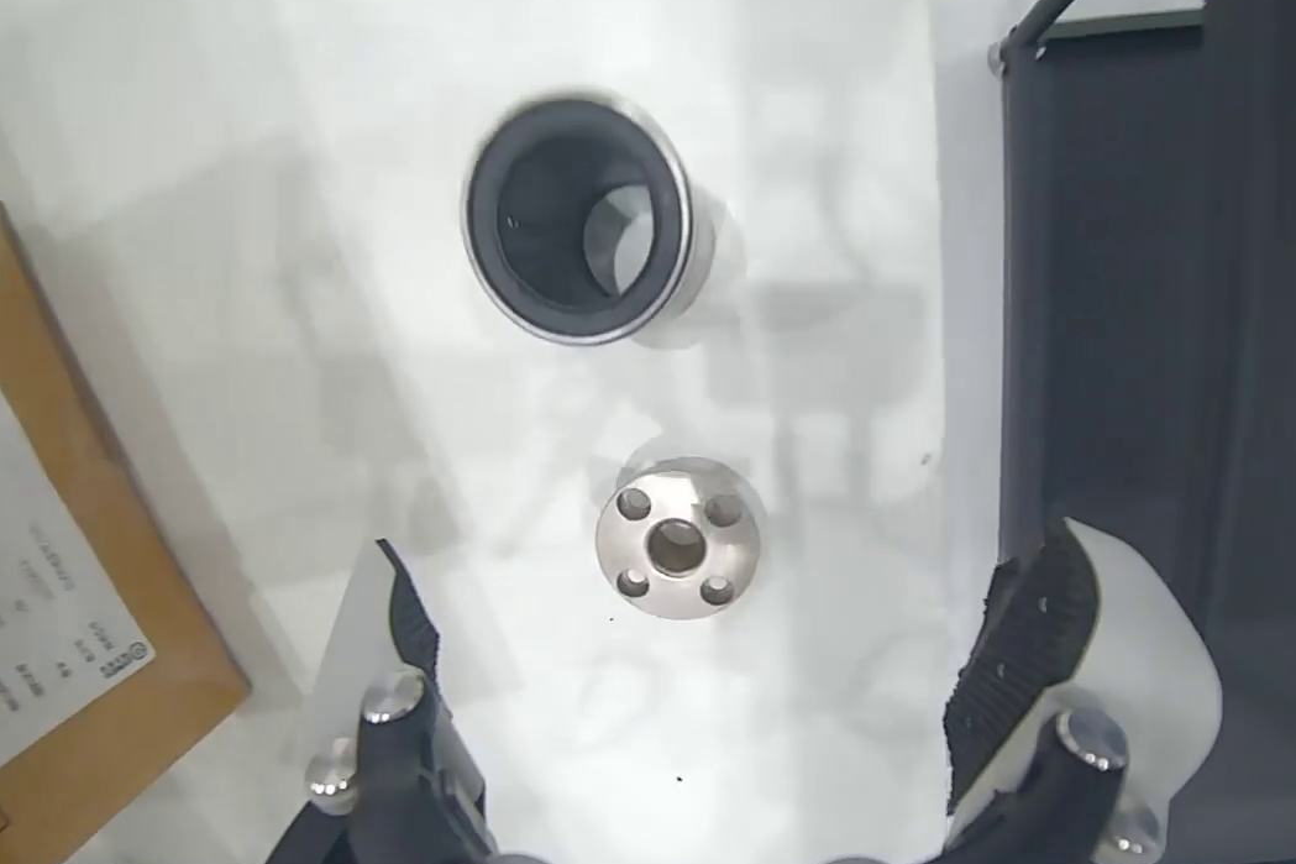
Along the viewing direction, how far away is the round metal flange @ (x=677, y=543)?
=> Roughly 21.0 cm.
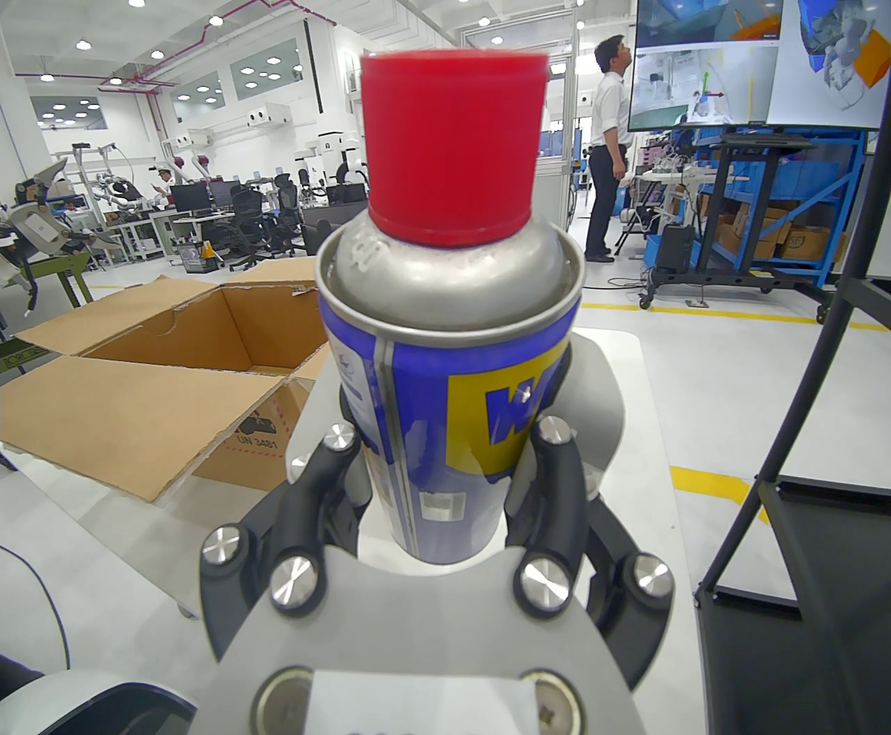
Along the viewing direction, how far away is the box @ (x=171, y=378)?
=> Roughly 27.5 cm.
